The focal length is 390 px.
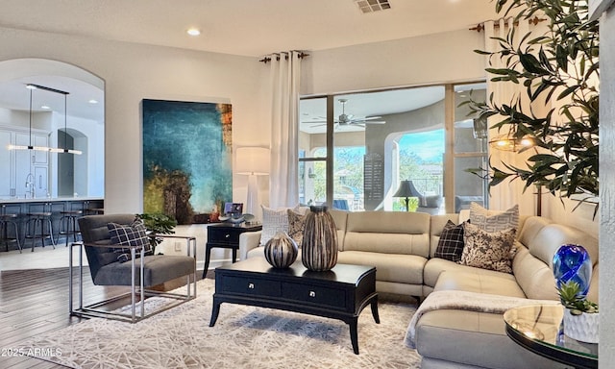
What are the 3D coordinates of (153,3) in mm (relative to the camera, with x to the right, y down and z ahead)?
(-1595, -1873, 4078)

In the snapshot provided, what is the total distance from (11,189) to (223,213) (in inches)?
275

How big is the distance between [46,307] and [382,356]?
3.13m

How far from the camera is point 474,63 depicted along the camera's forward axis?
4.69 metres

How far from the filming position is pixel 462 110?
16.1 ft

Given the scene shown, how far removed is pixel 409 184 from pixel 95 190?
9.58 m

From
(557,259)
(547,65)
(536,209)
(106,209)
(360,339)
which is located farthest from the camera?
(106,209)

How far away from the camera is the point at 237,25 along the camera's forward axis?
15.2 feet

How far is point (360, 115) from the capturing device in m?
5.53

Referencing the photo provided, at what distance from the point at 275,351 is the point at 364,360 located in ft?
2.02

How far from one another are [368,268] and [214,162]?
3.12m

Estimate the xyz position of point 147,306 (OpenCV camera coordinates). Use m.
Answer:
(-1.51, 1.15, 3.72)

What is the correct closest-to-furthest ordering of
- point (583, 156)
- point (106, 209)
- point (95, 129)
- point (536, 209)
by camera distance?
point (583, 156) < point (536, 209) < point (106, 209) < point (95, 129)

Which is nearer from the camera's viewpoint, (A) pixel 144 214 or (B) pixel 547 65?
(B) pixel 547 65

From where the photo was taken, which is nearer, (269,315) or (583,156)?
(583,156)

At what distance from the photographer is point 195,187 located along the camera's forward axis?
548 cm

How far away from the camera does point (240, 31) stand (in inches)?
189

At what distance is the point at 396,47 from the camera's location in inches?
199

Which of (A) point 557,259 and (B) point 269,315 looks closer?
(A) point 557,259

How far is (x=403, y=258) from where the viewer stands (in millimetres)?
3861

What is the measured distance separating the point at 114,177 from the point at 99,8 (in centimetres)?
205

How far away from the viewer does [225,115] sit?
565 cm

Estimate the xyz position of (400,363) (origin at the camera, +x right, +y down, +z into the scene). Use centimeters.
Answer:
(60, 117, 257)
